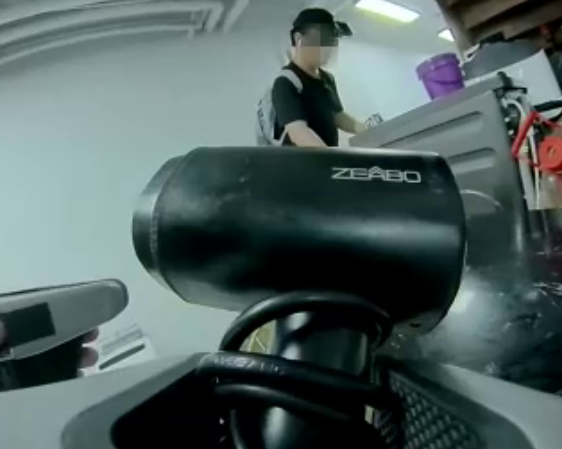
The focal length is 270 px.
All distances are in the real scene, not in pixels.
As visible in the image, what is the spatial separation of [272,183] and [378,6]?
131.50 inches

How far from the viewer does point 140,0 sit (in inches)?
53.69

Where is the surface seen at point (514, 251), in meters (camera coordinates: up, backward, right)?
(-0.043, -0.331, 0.358)

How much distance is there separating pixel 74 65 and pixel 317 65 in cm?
167.7

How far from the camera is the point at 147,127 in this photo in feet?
5.629

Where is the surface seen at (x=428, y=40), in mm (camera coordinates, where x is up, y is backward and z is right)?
(3238, -3768, 2559)

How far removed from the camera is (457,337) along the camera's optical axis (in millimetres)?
237

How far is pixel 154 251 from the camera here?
0.344 feet

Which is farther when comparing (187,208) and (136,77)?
(136,77)

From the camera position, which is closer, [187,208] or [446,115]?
[187,208]

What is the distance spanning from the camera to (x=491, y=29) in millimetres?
1463

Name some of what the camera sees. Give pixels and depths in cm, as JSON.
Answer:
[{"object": "black hair dryer", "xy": [303, 224], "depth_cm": 9.6}]

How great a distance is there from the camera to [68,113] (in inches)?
56.92

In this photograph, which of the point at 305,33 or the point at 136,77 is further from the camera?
the point at 136,77

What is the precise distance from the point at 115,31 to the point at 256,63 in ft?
3.890

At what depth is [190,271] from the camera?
0.341 feet

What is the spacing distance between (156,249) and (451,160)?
758 mm

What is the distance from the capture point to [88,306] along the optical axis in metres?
0.140
